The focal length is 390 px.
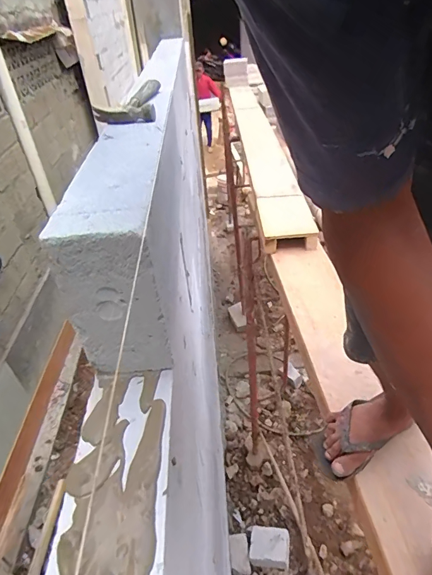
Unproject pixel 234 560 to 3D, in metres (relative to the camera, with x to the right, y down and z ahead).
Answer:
(0.093, 1.360, 1.933)

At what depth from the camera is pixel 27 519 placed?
2158 millimetres

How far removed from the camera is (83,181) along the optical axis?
1.504ft

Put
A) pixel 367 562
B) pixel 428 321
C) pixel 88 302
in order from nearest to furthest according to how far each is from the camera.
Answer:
pixel 428 321 → pixel 88 302 → pixel 367 562

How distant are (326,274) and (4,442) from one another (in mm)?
2050

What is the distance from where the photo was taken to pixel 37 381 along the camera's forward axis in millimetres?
2607

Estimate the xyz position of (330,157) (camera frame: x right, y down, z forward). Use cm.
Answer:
(6.9, -7.8, 23.3)

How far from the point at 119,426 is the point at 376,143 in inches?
14.32

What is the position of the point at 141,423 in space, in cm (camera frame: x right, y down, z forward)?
(-8.1, 14.8, 42.4)

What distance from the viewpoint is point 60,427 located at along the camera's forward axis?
262.0cm

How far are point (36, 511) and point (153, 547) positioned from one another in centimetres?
234.8

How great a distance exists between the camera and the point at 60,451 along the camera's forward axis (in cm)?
250.1

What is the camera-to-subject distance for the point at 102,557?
0.321m

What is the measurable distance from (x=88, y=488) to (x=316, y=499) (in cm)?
209.6

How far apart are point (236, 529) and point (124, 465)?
2.032 meters

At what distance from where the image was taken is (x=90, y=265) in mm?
378

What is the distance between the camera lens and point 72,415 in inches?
105.84

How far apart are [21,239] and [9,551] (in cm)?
182.6

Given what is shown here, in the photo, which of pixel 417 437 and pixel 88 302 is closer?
pixel 88 302

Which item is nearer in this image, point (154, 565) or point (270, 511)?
point (154, 565)

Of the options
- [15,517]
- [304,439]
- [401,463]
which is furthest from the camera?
[304,439]

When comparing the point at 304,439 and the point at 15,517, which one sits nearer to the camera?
the point at 15,517

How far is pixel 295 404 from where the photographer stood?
262.6 cm
